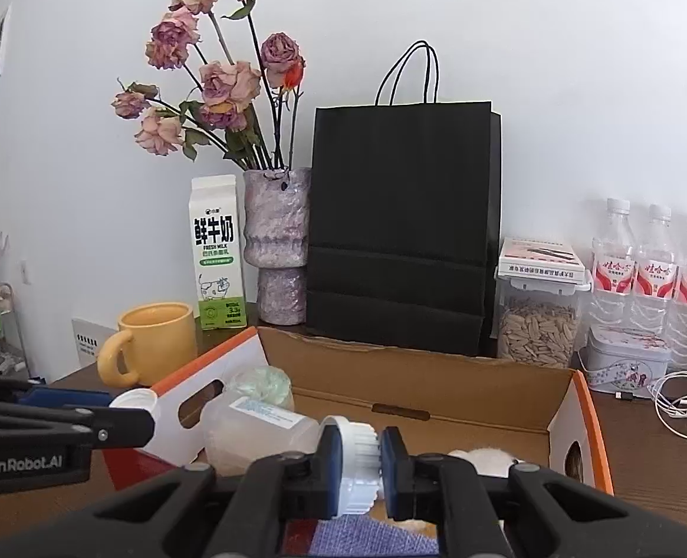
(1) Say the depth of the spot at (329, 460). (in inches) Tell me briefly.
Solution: Roughly 3.9 inches.
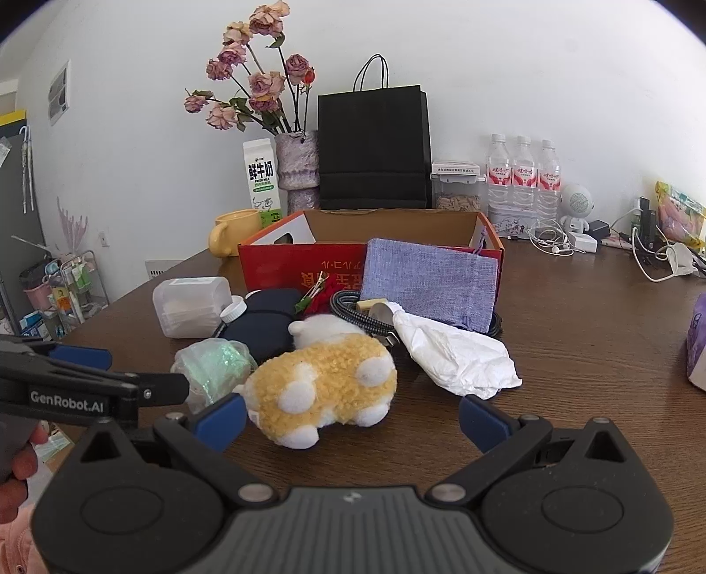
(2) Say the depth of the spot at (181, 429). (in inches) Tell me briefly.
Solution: Roughly 3.0 inches.
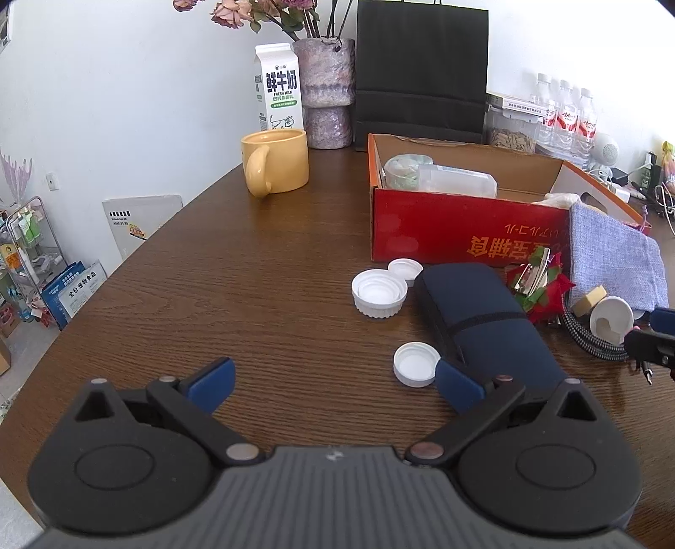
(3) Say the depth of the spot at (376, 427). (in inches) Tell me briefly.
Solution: Roughly 6.4 inches.
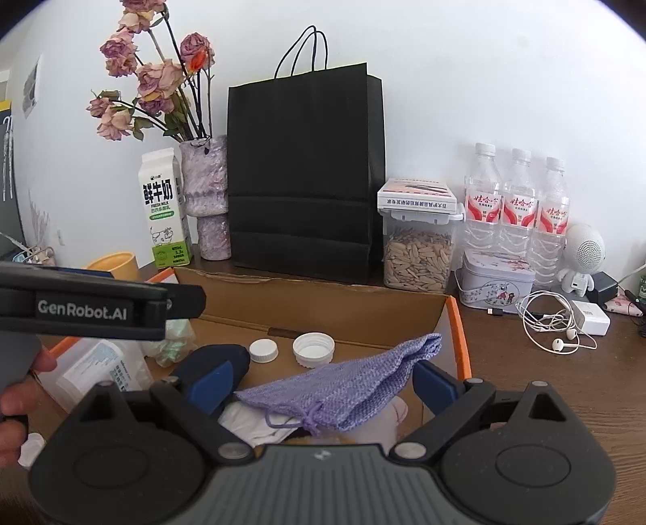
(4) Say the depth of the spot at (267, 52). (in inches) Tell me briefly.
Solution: Roughly 17.6 inches.
